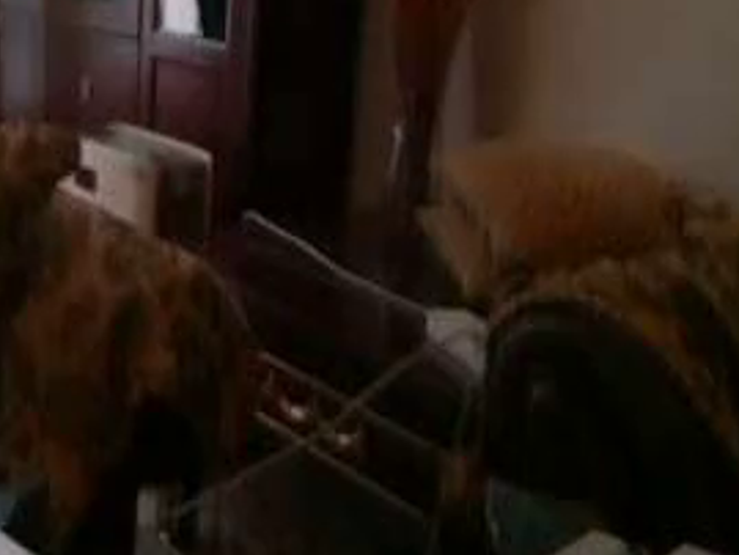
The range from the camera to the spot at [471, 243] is 1.7 m.
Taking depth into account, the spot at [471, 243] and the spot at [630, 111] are 0.6 m apart.
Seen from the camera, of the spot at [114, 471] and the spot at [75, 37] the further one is the spot at [75, 37].
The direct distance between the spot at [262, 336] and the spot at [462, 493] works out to 0.5 m.
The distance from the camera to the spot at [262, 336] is 1.6 m.
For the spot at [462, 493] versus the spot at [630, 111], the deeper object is the spot at [630, 111].
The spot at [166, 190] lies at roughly 2.0 m from the camera.
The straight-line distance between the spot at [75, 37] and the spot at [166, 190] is 0.9 m.
